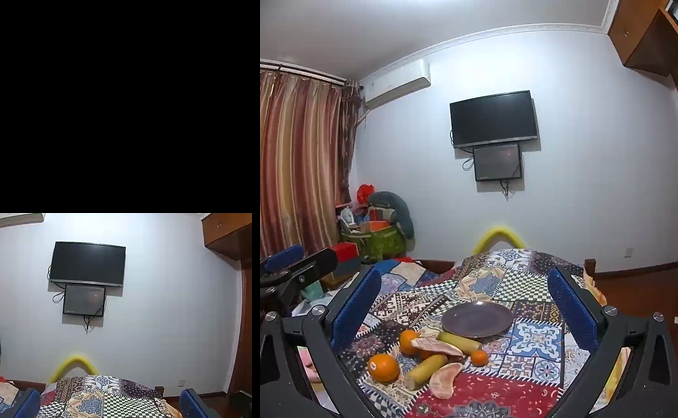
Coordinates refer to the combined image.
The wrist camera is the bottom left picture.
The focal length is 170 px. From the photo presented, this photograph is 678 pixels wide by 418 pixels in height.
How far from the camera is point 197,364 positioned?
6.385ft

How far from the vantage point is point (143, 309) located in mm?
1779

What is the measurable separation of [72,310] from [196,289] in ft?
4.71

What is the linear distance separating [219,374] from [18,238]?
309.7 cm

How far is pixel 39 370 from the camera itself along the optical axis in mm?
1539

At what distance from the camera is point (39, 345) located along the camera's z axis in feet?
5.07

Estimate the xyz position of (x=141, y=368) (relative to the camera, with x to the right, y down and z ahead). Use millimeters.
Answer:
(179, 577, 1782)

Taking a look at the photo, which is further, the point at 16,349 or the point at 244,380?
the point at 244,380

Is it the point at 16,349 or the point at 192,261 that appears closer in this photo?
the point at 16,349

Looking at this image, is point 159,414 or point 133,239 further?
point 133,239

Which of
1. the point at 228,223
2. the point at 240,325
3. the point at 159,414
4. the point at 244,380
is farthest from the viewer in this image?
the point at 240,325

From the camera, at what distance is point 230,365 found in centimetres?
205.1

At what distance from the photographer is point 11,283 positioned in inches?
58.38

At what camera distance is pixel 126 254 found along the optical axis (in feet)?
5.73

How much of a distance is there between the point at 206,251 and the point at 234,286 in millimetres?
658

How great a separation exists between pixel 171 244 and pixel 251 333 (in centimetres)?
150.5

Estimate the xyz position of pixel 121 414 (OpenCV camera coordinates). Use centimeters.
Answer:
(-1.4, 40.2, 60.6)

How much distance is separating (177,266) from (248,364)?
1532 millimetres

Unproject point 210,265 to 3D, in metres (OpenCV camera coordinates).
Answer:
(1.118, -0.690, 1.982)

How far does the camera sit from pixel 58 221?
62.70 inches

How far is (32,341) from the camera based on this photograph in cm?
152.9

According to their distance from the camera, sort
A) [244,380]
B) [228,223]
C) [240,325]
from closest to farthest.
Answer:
1. [228,223]
2. [244,380]
3. [240,325]

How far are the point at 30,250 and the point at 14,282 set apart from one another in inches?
15.21
